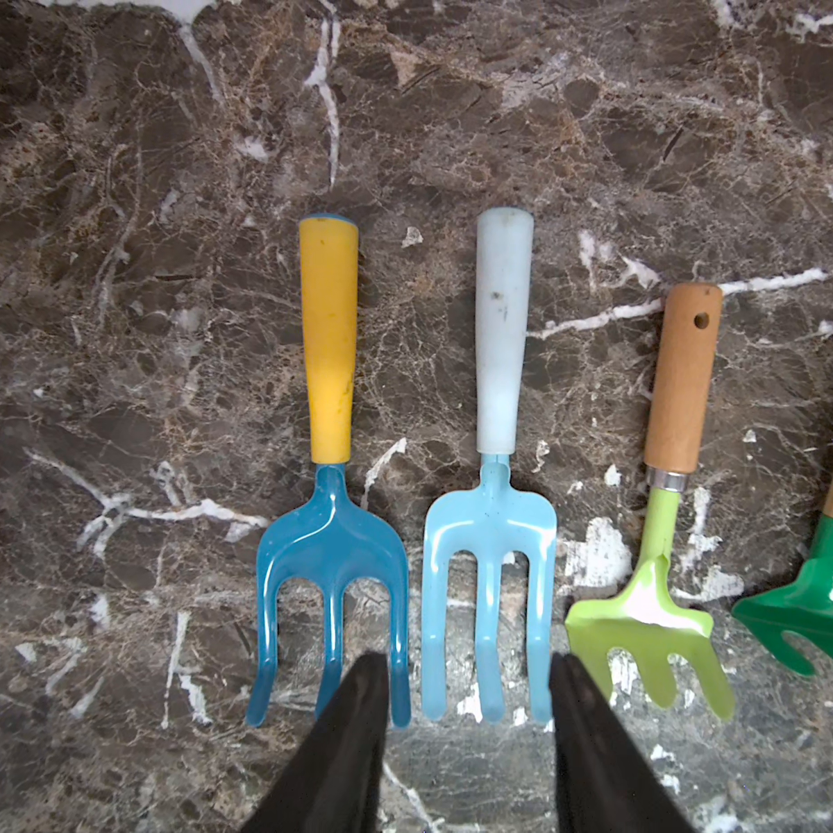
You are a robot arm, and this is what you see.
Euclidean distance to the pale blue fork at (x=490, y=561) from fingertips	12.9 centimetres
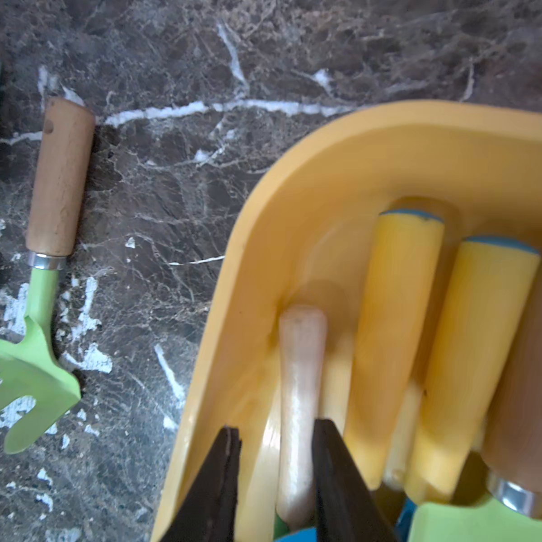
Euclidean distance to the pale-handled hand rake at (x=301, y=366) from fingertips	4.2 centimetres
